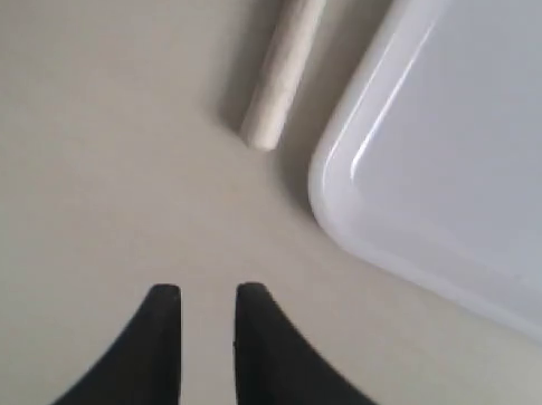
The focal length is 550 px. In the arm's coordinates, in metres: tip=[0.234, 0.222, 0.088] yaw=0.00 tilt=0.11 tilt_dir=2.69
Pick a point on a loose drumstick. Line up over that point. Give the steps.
Loose drumstick: pixel (295, 37)
Where the gripper would land: (231, 178)
Offset right in the picture ≈ 0.021 m
Offset up in the picture ≈ 0.055 m
Picture right, in the arm's axes = (cos(yaw), sin(yaw)) = (cos(0.00), sin(0.00)) = (1.000, 0.000)
Picture up, in the arm's axes = (-sin(yaw), cos(yaw)) = (0.000, 1.000)
Move = offset right × picture right + offset up × picture up = 0.021 × (1.000, 0.000) + 0.055 × (0.000, 1.000) = (0.021, 0.055) m
New position = tip + move = (0.234, 0.222) + (0.021, 0.055) = (0.255, 0.277) m
Distance to move = √(0.021² + 0.055²) = 0.059 m
Lined up to begin with (within 0.02 m)? 0.059 ≥ 0.02, so no
